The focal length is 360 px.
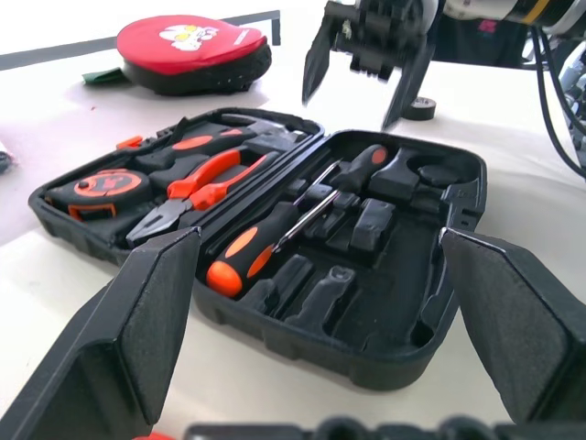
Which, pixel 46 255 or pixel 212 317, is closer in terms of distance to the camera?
pixel 212 317

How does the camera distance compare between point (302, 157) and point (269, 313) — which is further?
point (302, 157)

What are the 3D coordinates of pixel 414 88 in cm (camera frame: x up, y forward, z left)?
(9.6, 26.2, -8.8)

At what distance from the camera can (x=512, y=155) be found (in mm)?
373

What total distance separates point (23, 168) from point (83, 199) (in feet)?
0.632

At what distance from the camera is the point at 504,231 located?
0.268 m

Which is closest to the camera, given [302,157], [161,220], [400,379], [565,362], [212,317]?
[565,362]

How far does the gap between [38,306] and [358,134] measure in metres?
0.289

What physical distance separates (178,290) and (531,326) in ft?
0.241

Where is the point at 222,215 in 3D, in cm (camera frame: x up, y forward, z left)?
(0.3, 23.1, 4.4)

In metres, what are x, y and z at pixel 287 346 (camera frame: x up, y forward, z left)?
(-0.057, 0.165, 0.003)

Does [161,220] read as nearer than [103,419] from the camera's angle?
No

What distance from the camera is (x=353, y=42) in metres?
0.278

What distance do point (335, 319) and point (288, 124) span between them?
25.4cm

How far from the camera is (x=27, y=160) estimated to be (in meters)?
0.380

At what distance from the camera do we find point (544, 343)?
0.207 feet

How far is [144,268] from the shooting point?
7.2cm

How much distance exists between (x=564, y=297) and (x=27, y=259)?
0.298 metres

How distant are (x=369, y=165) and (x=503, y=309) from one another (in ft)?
0.763

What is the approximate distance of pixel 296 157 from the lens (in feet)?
0.998

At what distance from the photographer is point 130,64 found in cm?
51.6

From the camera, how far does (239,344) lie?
0.189 meters

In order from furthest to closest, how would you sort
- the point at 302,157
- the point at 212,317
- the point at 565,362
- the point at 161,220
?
1. the point at 302,157
2. the point at 161,220
3. the point at 212,317
4. the point at 565,362
